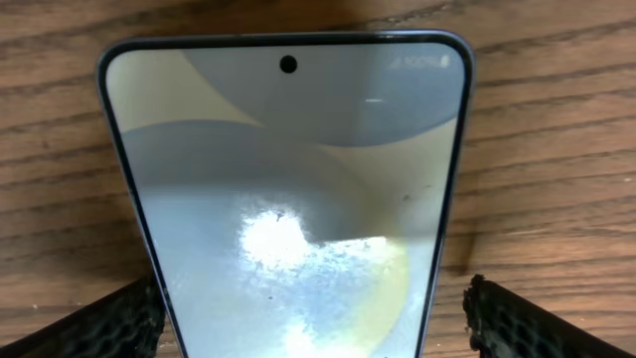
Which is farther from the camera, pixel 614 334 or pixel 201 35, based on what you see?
pixel 614 334

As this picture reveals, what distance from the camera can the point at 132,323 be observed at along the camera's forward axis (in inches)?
3.19

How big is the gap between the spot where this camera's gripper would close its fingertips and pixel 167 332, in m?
0.051

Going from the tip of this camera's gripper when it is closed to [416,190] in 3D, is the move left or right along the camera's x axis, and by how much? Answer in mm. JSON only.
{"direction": "right", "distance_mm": 24}

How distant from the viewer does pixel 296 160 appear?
0.072 meters

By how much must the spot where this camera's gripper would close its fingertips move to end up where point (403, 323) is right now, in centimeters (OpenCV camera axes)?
(2.7, 1.0, 0.3)

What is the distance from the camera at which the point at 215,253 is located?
82 millimetres

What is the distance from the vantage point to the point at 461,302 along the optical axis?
0.108 m

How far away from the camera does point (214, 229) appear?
0.258 ft

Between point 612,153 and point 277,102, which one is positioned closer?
point 277,102

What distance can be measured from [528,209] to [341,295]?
0.195 feet

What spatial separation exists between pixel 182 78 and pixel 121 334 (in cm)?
6.4

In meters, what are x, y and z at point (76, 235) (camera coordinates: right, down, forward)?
(-0.065, 0.015, 0.085)

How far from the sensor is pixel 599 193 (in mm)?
92

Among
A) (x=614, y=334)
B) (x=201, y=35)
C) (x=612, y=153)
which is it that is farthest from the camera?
(x=614, y=334)

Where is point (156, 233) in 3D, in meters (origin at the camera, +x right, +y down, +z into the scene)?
(-0.040, 0.013, 0.079)

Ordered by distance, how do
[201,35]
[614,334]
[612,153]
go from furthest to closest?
1. [614,334]
2. [612,153]
3. [201,35]

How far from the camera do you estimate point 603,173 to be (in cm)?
9.0

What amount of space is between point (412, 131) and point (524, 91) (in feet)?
0.104

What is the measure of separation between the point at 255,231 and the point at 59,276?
0.061 meters

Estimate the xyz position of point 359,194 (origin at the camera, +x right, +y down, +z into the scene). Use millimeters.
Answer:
(10, 3, 77)

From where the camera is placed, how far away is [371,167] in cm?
7.4

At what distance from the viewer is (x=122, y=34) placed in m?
0.066

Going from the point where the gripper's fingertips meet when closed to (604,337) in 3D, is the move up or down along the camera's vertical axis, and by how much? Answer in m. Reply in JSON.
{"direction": "down", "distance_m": 0.026}

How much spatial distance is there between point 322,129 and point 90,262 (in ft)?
0.248
